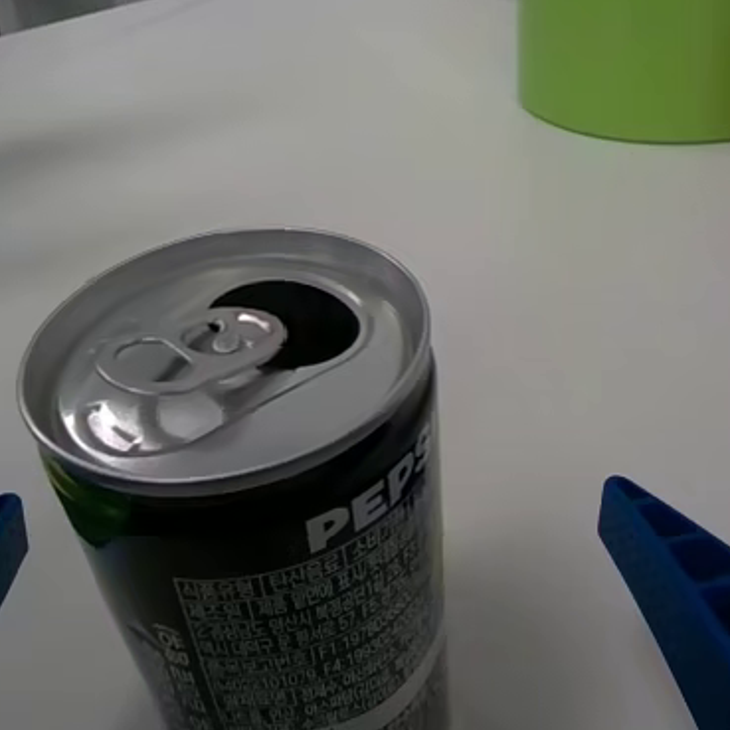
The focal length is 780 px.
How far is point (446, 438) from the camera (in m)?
0.221
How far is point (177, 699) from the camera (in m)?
0.104
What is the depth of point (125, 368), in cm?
9.7
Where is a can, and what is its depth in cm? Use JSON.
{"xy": [250, 548], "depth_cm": 8.4}
